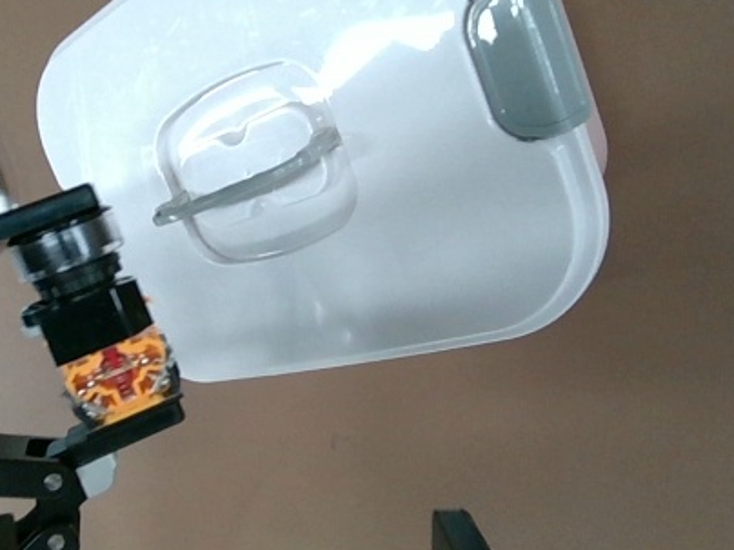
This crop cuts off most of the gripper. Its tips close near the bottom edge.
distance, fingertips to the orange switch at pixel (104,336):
7.9 centimetres
